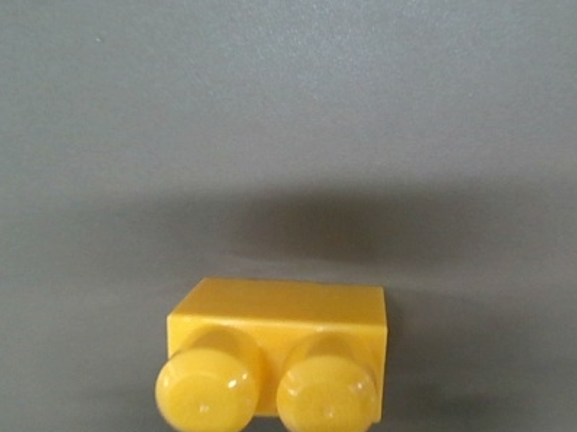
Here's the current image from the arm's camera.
Q: Depth reading at point (308, 223)?
A: approximately 18.8 cm
Q: Tell me how far it is between point (308, 223) and point (473, 412).
A: approximately 9.1 cm
Q: Estimate how far from the lens point (102, 73) is.
A: approximately 18.6 cm
Q: Judging from the image, how far is point (205, 281) from point (268, 219)?
A: approximately 3.0 cm
Q: Estimate depth: point (473, 412).
A: approximately 19.4 cm
Q: Could you estimate how far point (303, 425) is from the camera?
A: approximately 14.9 cm
Q: For this image, is point (205, 281) less than 31 cm away from the camera?
A: yes
Q: Say the depth of point (268, 219).
A: approximately 18.9 cm
